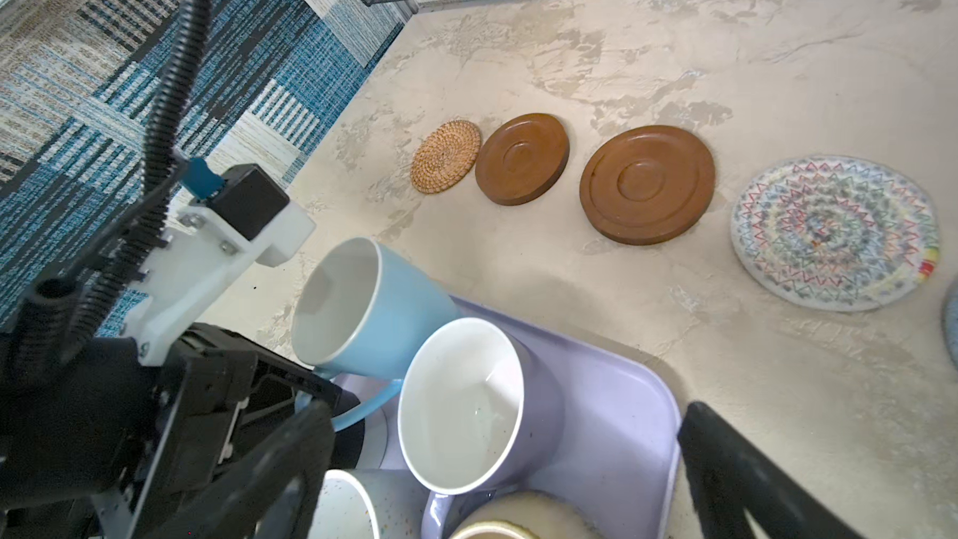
how far do the fingers have to go forward to get to the light blue cup
=> 11.2 centimeters.
how far do the fingers have to go forward to get to the rattan coaster at pixel 446,153
=> 38.9 centimeters.
how far do the fingers have to go forward to get to the lavender mug
=> 13.3 centimeters.
Left/right offset of the light blue cup with respect to the end effector?
=> Left: 7.9 centimeters.
lateral offset of the lavender mug from the gripper fingers?
=> Left: 1.7 centimeters.
